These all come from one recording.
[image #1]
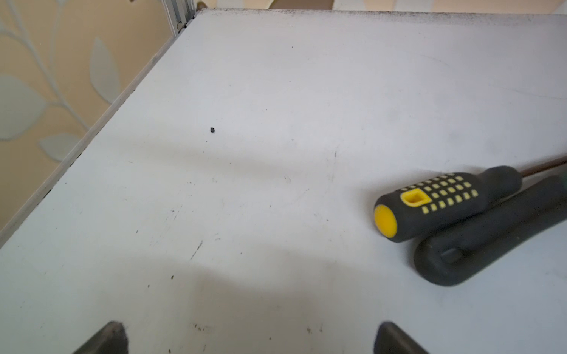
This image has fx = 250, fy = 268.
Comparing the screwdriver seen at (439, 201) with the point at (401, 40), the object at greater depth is the point at (401, 40).
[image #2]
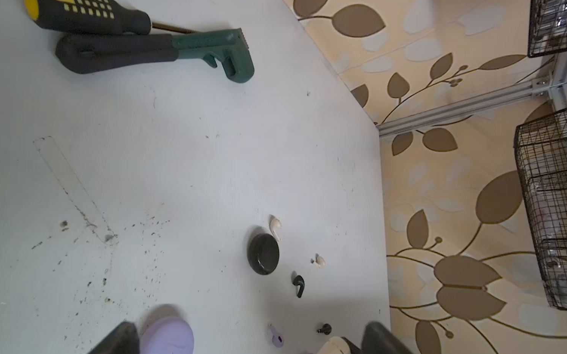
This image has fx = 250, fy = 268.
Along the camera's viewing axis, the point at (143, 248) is 20.8 cm out.
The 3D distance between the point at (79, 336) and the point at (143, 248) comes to 7.2 cm.
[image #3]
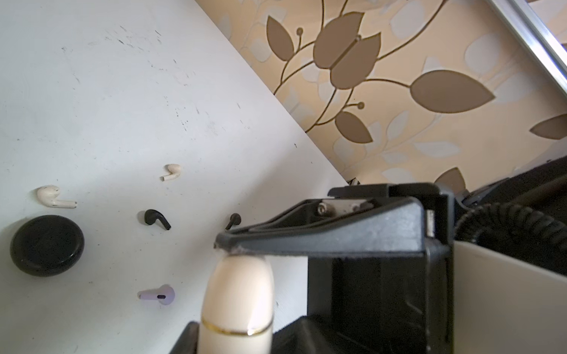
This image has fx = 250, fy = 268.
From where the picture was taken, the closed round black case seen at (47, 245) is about 18.2 cm away.
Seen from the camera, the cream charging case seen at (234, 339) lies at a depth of 6.5 cm.
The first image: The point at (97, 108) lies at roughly 29.7 cm from the camera.
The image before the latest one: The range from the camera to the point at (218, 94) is 31.5 cm.
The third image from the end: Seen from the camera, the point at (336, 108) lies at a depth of 24.5 cm.
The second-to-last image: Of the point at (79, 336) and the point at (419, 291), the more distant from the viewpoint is the point at (419, 291).
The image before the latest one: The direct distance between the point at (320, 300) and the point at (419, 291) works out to 47.5 cm.
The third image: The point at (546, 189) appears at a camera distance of 15.7 cm.
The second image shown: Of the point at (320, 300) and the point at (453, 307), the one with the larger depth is the point at (453, 307).
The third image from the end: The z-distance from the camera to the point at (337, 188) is 19.0 cm.
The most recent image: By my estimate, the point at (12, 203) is 19.3 cm from the camera.
